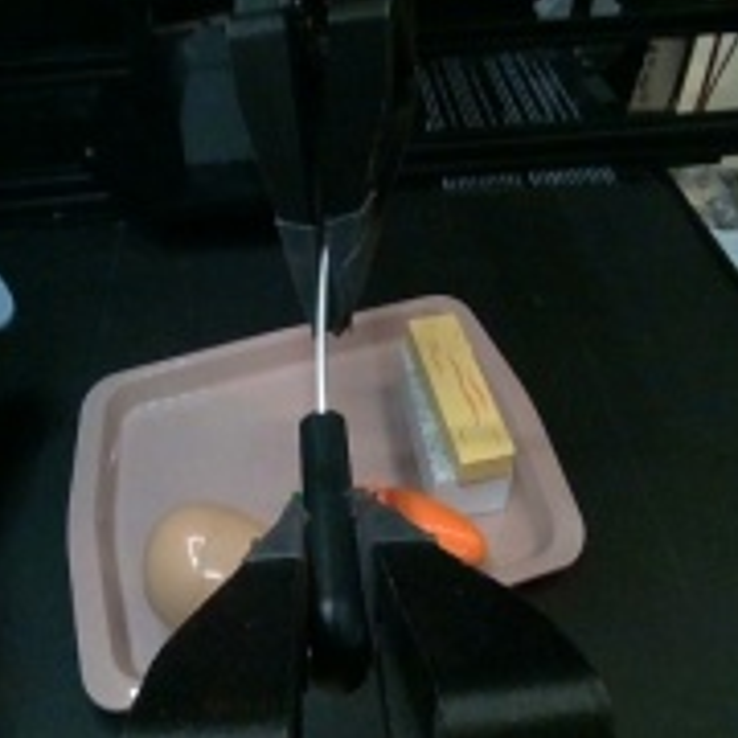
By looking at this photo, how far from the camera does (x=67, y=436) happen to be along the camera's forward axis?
0.369 meters

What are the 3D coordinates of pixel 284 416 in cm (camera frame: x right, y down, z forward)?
(-5.0, 2.1, 38.1)

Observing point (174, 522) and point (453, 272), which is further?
point (453, 272)

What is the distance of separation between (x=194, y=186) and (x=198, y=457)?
0.201m

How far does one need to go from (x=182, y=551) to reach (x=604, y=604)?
19.9 centimetres

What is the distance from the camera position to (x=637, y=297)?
0.452 metres

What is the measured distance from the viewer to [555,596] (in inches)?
12.31

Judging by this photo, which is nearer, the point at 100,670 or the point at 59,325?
the point at 100,670

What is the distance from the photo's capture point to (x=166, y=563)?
0.894 ft

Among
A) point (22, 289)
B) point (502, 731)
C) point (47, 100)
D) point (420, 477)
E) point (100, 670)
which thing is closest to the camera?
point (502, 731)

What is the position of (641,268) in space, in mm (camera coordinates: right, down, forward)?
(190, -52, 470)

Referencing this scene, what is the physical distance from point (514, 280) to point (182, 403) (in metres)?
0.235

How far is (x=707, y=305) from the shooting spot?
0.448 meters

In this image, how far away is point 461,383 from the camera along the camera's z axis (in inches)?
13.85

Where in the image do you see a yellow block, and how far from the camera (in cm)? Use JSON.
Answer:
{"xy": [461, 395], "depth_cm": 34.7}

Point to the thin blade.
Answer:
(321, 362)

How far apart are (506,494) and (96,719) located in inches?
8.43

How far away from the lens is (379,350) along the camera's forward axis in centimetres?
41.7

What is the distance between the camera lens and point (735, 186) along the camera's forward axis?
57.0 centimetres
